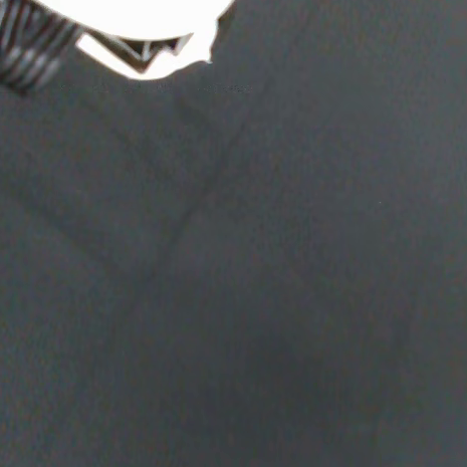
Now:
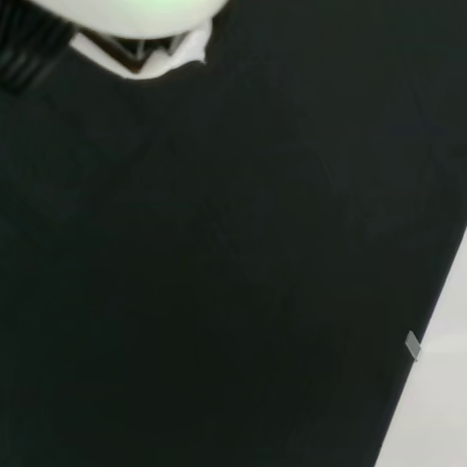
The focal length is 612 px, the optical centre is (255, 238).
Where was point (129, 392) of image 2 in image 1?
[233, 442]
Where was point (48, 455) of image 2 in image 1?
out of view
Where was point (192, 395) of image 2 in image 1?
[306, 442]
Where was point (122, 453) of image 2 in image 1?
out of view
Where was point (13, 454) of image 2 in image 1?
out of view
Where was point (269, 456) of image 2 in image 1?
out of view
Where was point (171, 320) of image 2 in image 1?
[269, 359]
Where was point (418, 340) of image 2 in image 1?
out of view
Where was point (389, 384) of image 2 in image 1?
out of view
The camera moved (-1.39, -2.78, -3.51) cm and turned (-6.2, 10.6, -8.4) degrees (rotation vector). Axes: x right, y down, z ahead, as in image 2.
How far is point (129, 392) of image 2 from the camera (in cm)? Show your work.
Same point in image 1: (233, 442)
Lens distortion: small
With the camera's turn undone = (233, 442) rotated by (6.2, -10.6, 8.4) degrees = (95, 362)
Parallax in x = 95 - 129 = -34 px
Pixels from centre = 95 - 255 = -160 px
Depth = (focal length · move right - pixels from centre · move ahead) / parallax = (612 · (-1.39) - (-160) · (-3.51)) / (-34) = (-850.68 - 561.6) / (-34) = -1412.28 / (-34) = 41.5 cm
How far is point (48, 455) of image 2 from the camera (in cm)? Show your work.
Same point in image 1: out of view, so can't triangulate
Depth ≈ 37.5 cm
